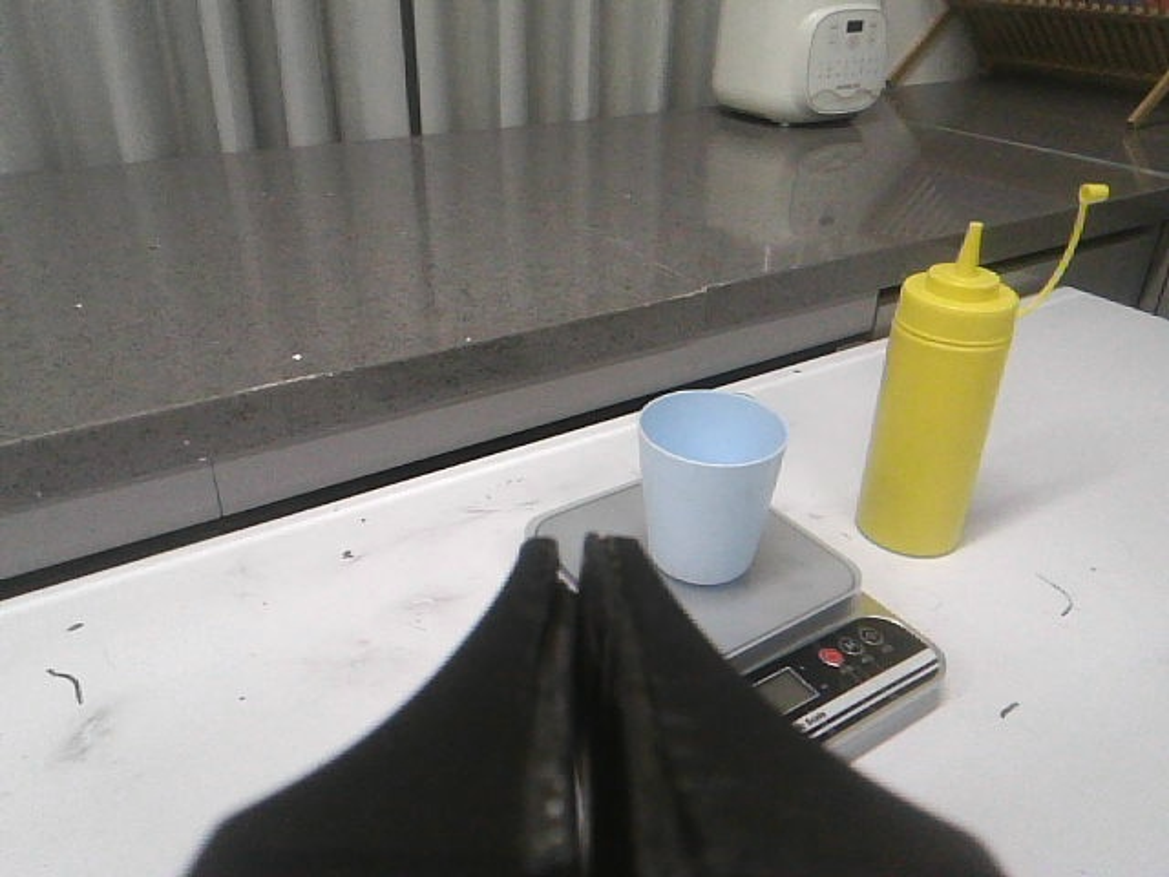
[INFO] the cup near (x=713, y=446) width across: 6.4 cm
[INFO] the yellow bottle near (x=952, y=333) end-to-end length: 20.2 cm
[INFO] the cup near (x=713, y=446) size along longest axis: 10.1 cm
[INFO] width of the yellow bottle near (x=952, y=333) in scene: 6.2 cm
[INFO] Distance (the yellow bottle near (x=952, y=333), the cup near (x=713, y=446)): 14.6 cm
